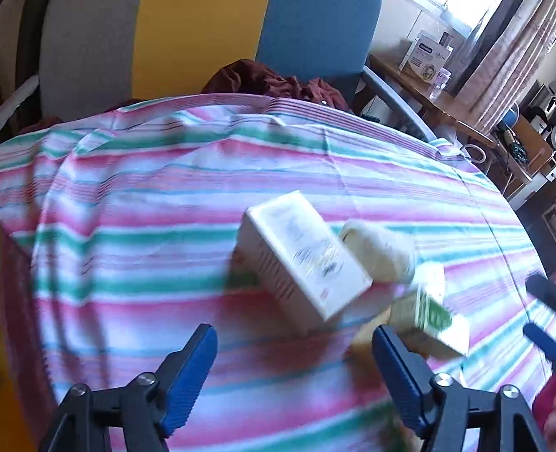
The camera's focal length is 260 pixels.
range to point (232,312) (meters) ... 0.187
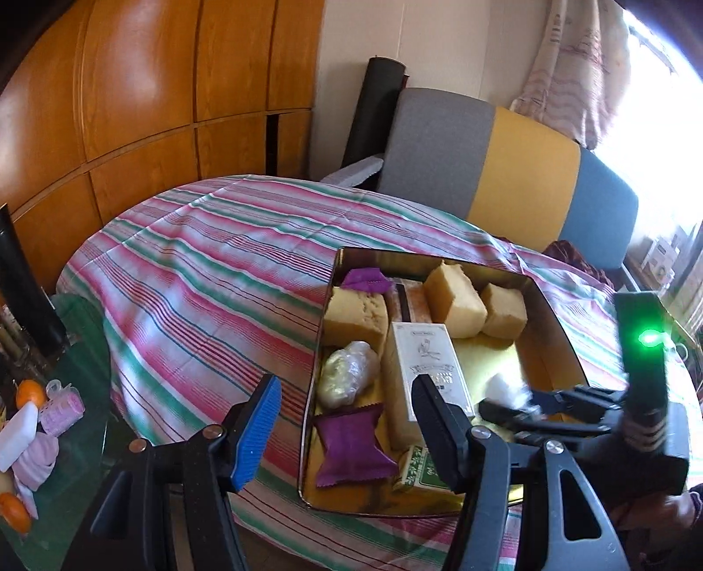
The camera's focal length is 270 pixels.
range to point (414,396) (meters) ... 0.109
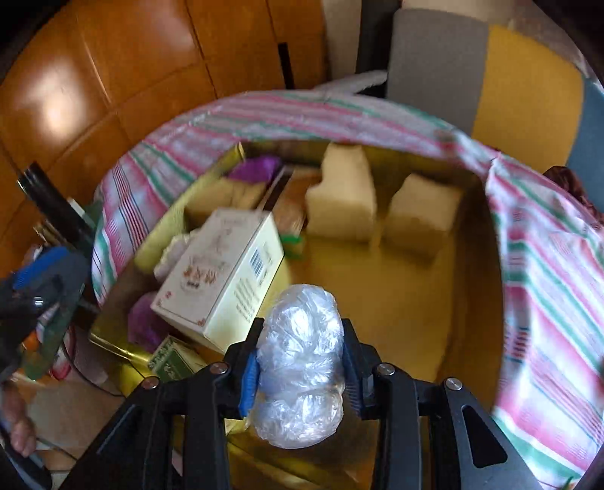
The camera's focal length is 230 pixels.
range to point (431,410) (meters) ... 0.062
